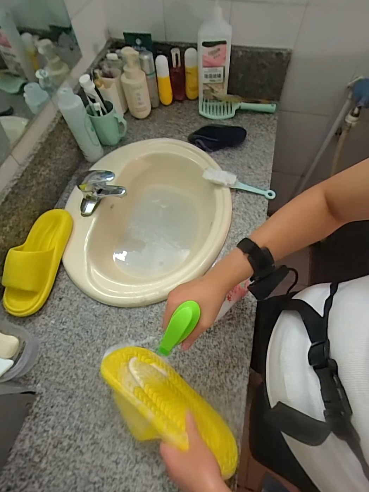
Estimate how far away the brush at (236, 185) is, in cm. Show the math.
Opposite edges: (203, 172), (275, 194)
True size parallel to the image plane ≈ 21.0 cm
Size in the image = √((275 - 203)² + (194 - 172)²) = 75 px
Focal length ≈ 260 px
Distance from the camera = focal length × true size / size in the image = 260 × 21.0 / 75 = 72.8 cm
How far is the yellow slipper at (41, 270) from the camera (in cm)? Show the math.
Opposite edges: (52, 209), (15, 316)
True size parallel to the image plane ≈ 26.7 cm
Size in the image = √((52 - 15)² + (316 - 209)²) = 113 px
Distance from the camera = focal length × true size / size in the image = 260 × 26.7 / 113 = 61.4 cm
